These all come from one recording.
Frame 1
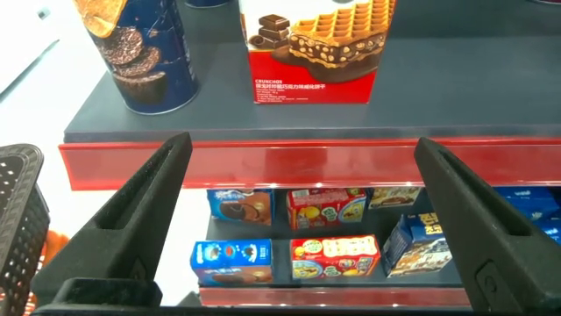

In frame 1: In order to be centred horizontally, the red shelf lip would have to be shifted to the left.
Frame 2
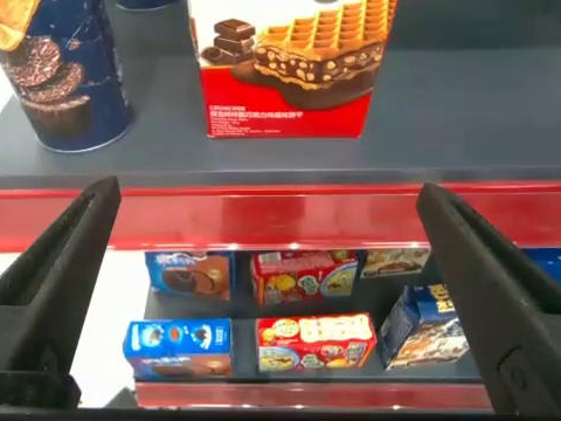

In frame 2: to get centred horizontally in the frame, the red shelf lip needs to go left.
